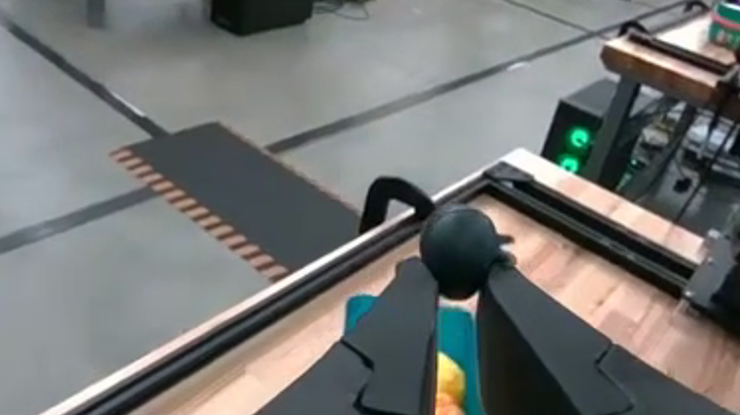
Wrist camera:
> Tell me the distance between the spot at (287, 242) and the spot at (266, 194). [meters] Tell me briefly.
roughly 0.30 meters
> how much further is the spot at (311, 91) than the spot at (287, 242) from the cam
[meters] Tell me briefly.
Estimated 1.08 meters.
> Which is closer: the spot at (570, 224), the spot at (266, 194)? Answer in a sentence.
The spot at (570, 224) sits closer.
